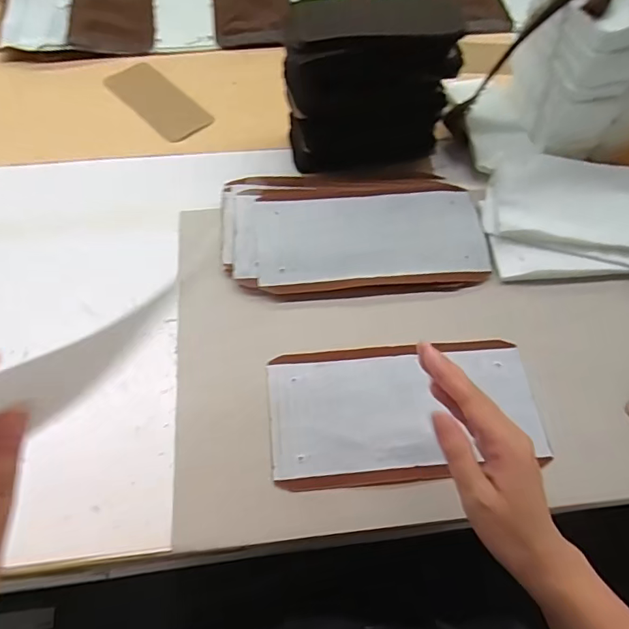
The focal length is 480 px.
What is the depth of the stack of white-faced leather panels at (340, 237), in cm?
53.9
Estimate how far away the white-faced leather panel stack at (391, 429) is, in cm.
45.8
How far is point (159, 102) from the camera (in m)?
0.64
